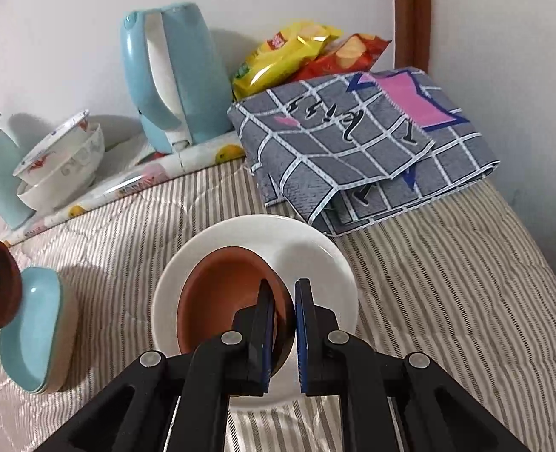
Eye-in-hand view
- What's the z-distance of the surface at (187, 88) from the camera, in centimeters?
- 27.5cm
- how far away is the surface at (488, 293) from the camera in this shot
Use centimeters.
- 16.4cm
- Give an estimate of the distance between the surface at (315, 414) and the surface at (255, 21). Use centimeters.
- 51.4cm
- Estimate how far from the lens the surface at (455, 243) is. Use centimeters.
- 20.0cm
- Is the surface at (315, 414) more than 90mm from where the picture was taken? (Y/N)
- Y
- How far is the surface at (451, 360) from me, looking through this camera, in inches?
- 5.6in
